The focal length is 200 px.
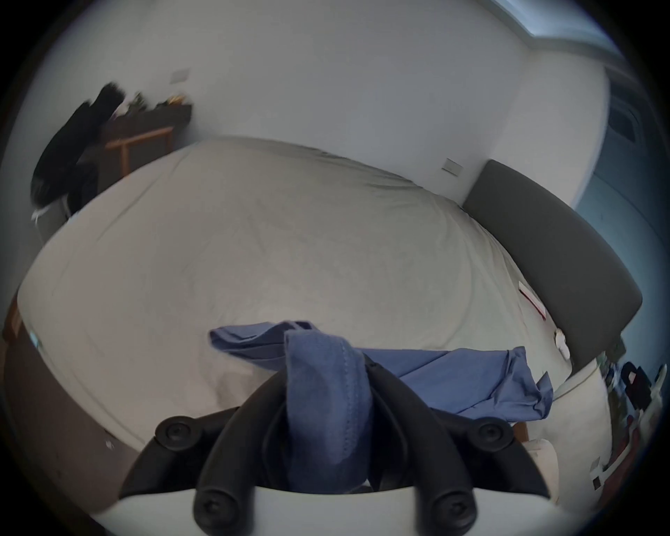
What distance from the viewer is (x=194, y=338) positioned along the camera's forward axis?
0.694 ft

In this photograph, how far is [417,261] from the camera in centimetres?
50.4

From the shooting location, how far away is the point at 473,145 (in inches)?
42.53

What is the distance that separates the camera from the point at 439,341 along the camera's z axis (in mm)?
324

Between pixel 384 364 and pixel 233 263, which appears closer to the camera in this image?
pixel 384 364

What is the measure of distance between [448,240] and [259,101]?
1368mm

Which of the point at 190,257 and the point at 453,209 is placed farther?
the point at 453,209

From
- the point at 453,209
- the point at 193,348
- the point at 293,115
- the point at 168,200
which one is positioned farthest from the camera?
the point at 453,209

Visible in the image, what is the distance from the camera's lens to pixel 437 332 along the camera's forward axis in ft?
1.12

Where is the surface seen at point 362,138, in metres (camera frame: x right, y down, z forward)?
(0.180, -0.869, 1.134)

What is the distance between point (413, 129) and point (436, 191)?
52.1 cm

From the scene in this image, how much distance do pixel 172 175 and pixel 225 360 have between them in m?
0.68

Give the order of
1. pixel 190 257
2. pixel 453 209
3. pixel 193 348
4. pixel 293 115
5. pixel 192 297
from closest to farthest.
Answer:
pixel 193 348, pixel 192 297, pixel 190 257, pixel 293 115, pixel 453 209

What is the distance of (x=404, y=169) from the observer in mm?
1269

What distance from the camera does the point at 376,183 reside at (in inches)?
36.97

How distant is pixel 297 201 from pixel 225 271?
1.068 feet

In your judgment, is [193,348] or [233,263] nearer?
[193,348]

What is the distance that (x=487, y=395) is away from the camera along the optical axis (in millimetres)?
224

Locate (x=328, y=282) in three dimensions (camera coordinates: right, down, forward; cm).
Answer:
(-1.2, 2.5, 35.7)

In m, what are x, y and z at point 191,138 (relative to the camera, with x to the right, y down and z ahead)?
(-1.077, -0.974, 1.011)

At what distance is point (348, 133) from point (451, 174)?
84.4 cm

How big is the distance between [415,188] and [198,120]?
1.63 meters

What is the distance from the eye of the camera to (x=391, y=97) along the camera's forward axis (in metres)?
0.93
